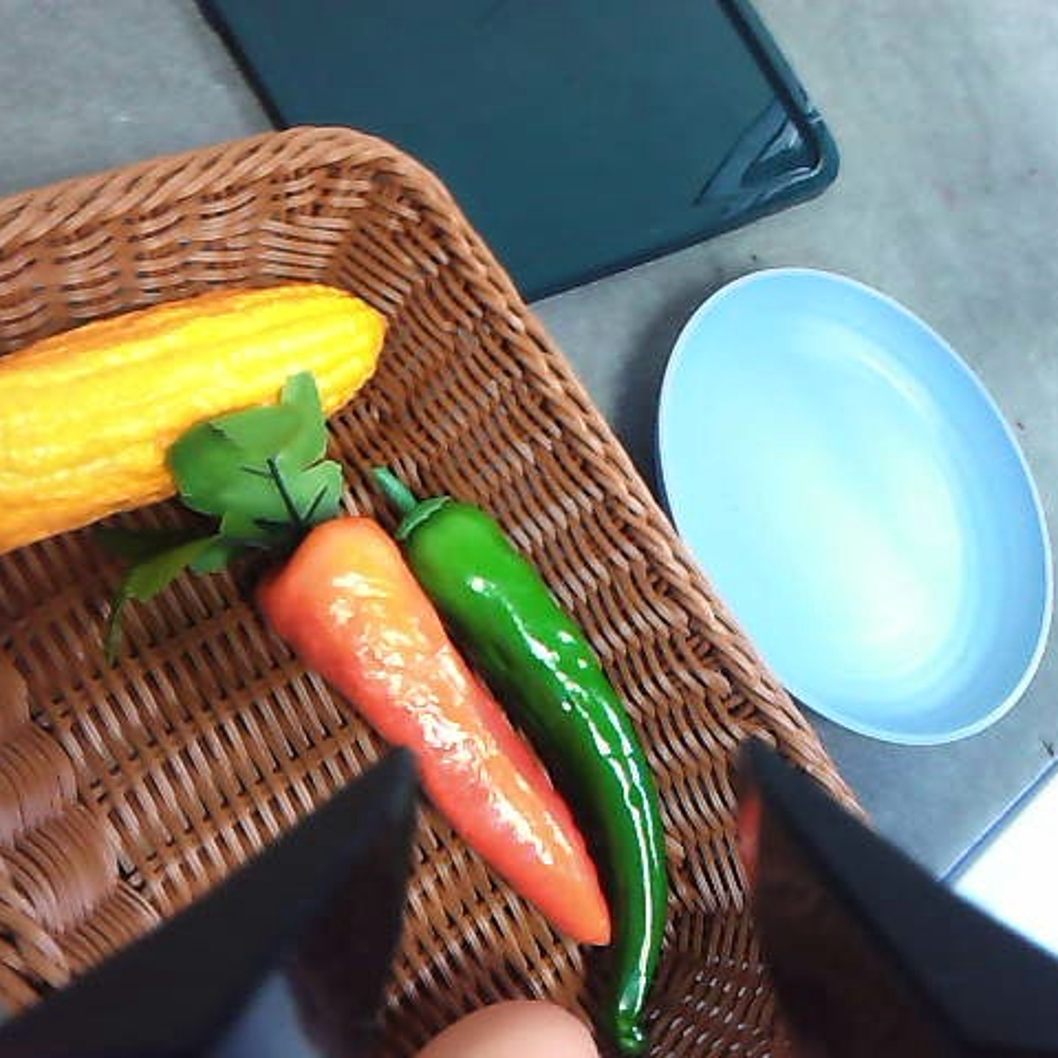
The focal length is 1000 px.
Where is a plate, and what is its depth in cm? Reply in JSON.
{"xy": [854, 501], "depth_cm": 43.1}
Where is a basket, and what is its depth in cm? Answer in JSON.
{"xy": [69, 794], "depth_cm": 24.8}
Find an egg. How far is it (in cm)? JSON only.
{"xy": [530, 1026], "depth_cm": 25.5}
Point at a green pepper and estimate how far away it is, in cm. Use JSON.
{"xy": [530, 651], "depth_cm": 29.3}
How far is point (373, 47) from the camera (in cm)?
38.5
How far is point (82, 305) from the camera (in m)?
0.257
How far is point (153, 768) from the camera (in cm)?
26.2
